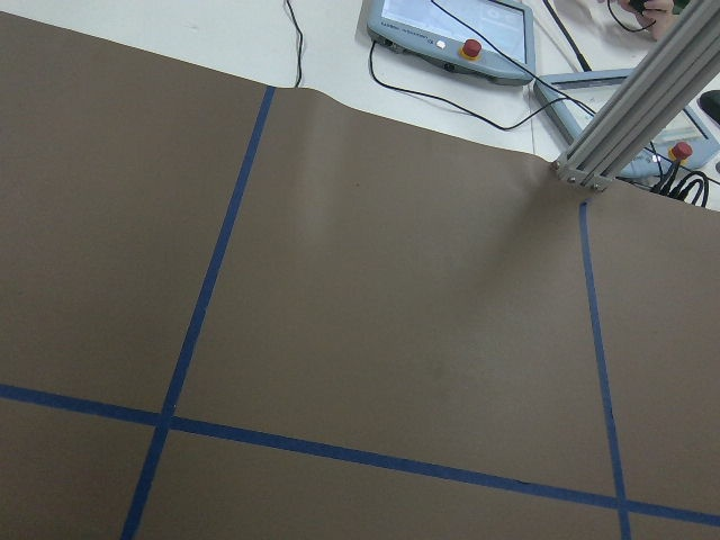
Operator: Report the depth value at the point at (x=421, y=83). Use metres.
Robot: 0.850 m
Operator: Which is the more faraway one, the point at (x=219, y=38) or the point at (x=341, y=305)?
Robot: the point at (x=219, y=38)
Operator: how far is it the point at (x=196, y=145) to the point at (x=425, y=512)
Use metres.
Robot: 0.414 m
